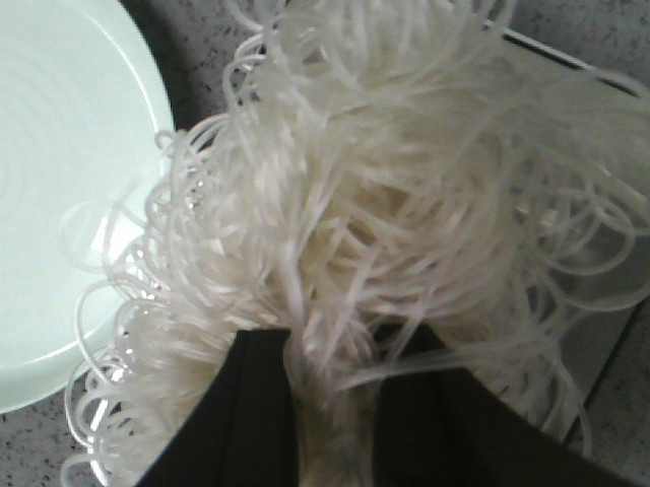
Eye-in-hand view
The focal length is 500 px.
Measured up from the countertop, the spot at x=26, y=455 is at 0 mm.
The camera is 191 mm above the countertop.
